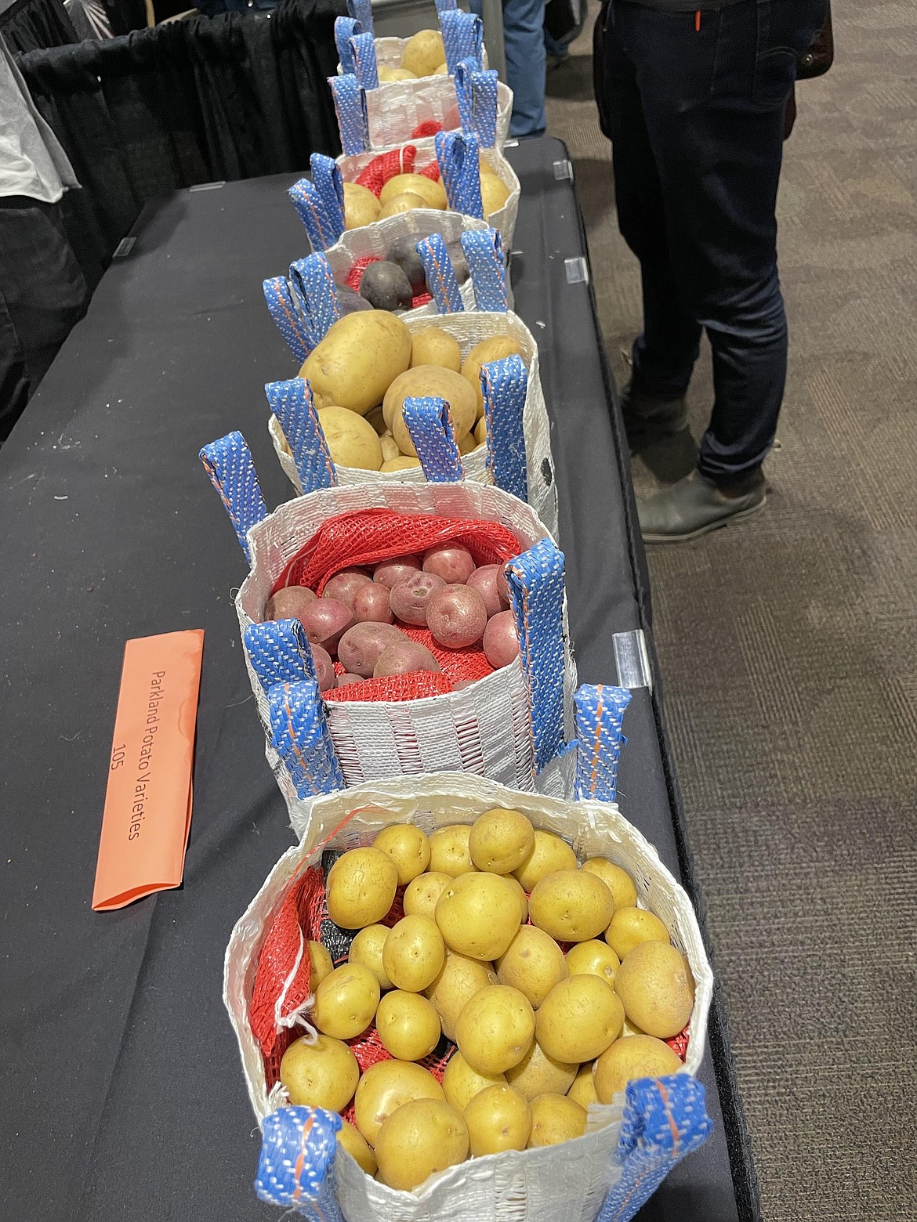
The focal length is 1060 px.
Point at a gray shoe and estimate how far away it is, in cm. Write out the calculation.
Position in the image: (694, 508)
Opposite edges: (639, 521), (764, 494)
Size in pixels = √((764 − 639)² + (521 − 494)²) = 128 px
Actual size ≈ 20.2 cm
Distance = focal length × actual size / size in pixels = 1060 × 20.2 / 128 = 167.3 cm
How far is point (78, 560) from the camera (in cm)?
121.9
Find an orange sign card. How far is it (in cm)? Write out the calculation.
Position in the image: (150, 769)
Opposite edges: (128, 903), (169, 632)
Size in pixels = √((169 − 128)² + (903 − 632)²) = 274 px
Actual size ≈ 25.5 cm
Distance = focal length × actual size / size in pixels = 1060 × 25.5 / 274 = 98.6 cm
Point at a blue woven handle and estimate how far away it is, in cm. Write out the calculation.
Position in the image: (541, 639)
Opposite edges: (536, 544), (548, 761)
Size in pixels = √((548 − 536)² + (761 − 544)²) = 217 px
Actual size ≈ 16.0 cm
Distance = focal length × actual size / size in pixels = 1060 × 16.0 / 217 = 78.2 cm
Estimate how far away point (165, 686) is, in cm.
106.1
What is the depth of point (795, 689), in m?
1.47
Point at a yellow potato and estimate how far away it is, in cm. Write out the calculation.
Position in the image: (358, 360)
Opposite edges: (316, 399), (400, 320)
Size in pixels = √((400 − 316)² + (399 − 320)²) = 115 px
Actual size ≈ 11.5 cm
Distance = focal length × actual size / size in pixels = 1060 × 11.5 / 115 = 106.0 cm
